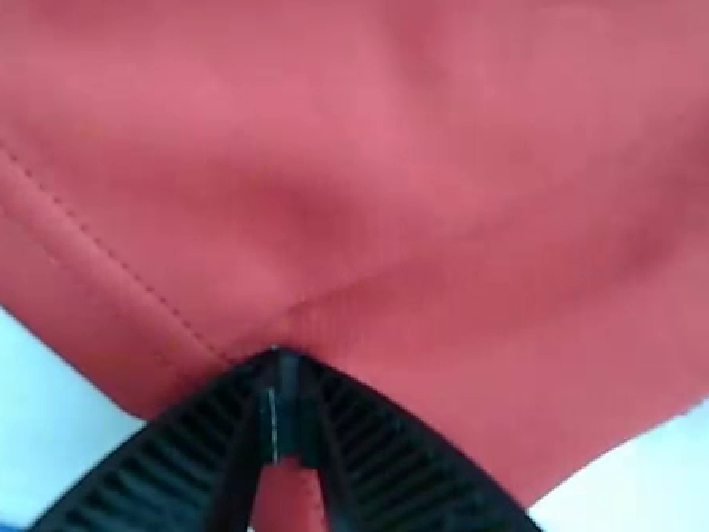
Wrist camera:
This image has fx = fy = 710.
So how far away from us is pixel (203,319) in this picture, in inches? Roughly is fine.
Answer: 5 inches.
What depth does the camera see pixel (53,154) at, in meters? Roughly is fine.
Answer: 0.11 meters.
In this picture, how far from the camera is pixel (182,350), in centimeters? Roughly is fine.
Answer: 13 centimeters.
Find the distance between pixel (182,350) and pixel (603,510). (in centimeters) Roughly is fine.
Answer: 11 centimeters.
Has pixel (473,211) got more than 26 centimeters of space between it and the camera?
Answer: No.
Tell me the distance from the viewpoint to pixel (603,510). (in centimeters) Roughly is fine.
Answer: 17 centimeters.
